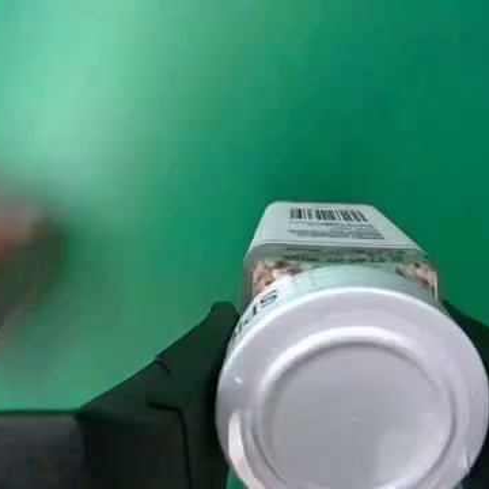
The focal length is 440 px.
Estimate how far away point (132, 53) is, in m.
0.166
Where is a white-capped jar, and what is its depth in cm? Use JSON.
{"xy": [355, 385], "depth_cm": 6.7}
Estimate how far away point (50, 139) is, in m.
0.159
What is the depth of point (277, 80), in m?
0.184
